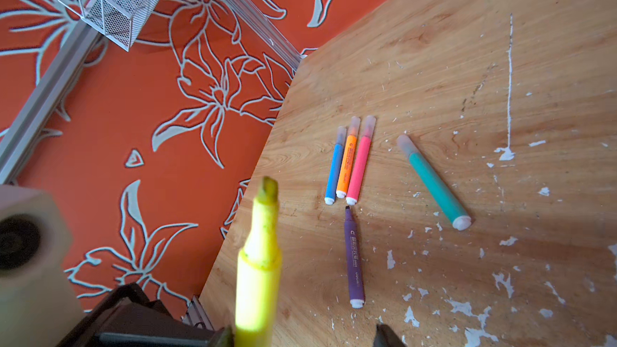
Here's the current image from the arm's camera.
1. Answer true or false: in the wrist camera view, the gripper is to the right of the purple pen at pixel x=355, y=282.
false
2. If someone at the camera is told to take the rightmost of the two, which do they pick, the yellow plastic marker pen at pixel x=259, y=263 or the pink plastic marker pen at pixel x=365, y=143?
the pink plastic marker pen
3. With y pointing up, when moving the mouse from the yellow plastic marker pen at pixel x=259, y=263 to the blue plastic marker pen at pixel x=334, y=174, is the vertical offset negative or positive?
positive
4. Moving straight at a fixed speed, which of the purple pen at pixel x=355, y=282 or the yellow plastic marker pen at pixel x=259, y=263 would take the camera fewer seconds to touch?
the yellow plastic marker pen
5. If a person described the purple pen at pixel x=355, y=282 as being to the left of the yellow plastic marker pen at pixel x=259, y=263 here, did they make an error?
yes
